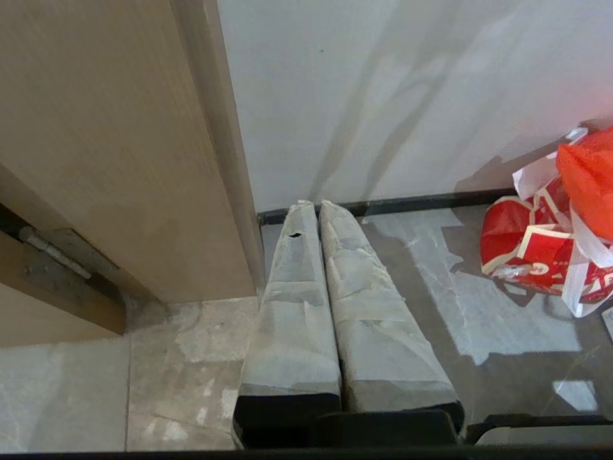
- For this photo, is the point at (x=151, y=311) or the point at (x=182, y=250) closer to the camera? Answer in JSON.
- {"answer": "point at (x=182, y=250)"}
- How much farther from the viewer is the point at (x=194, y=314) than the point at (x=75, y=303)? Use centimeters. Answer in JSON.
- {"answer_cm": 19.8}
- Find the depth of the point at (x=215, y=56). Use centimeters. Answer in JSON.
- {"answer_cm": 27.6}
- distance the point at (x=215, y=56) and the point at (x=66, y=375)
Use centimeters. Answer in JSON.
- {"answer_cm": 67.8}
- I want to know how far the point at (x=226, y=435) is from the camera. Use centimeters. Answer in JSON.
- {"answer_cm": 69.2}
- Estimate depth: the point at (x=66, y=375). Use centimeters. Answer in JSON.
- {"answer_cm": 70.7}
- How far is it from the point at (x=75, y=303) over to the point at (x=182, y=250)? Use centimeters. Answer in JSON.
- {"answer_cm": 18.3}
